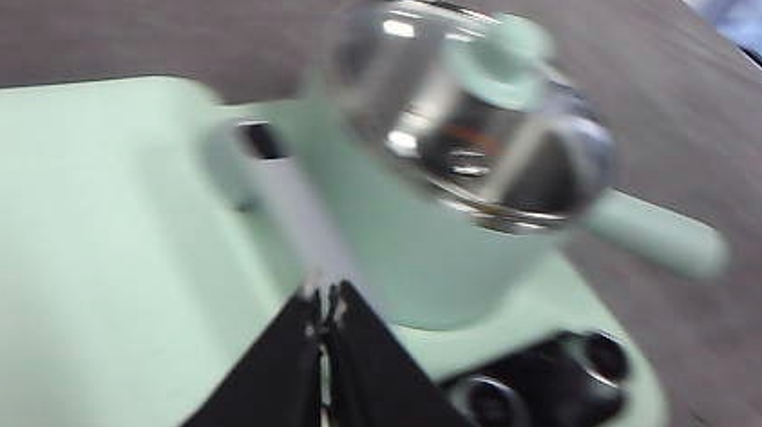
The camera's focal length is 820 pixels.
[request] Work out how far the lid at (x=449, y=89) is from the camera's viewpoint.
[reply] 0.381 m
[request] Next: overall length of the lid at (x=449, y=89).
[reply] 0.151 m
